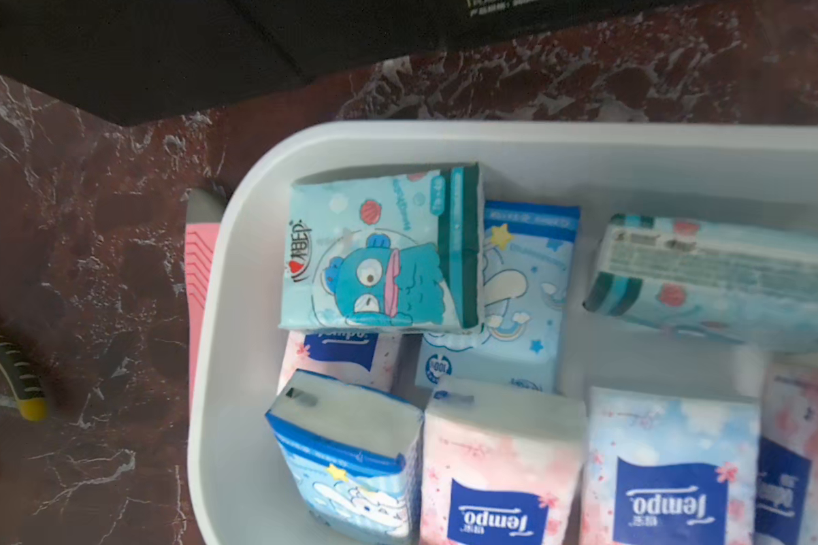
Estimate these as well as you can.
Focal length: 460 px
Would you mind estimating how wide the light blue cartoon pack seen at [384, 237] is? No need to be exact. Roughly 7 centimetres
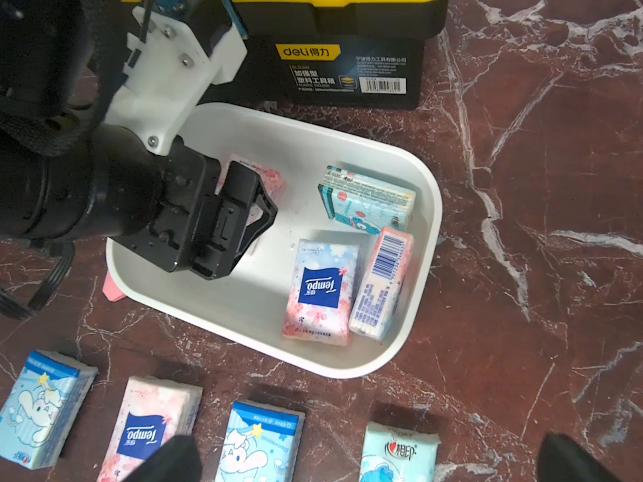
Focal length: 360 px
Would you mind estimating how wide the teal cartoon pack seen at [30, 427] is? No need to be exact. Roughly 5 centimetres
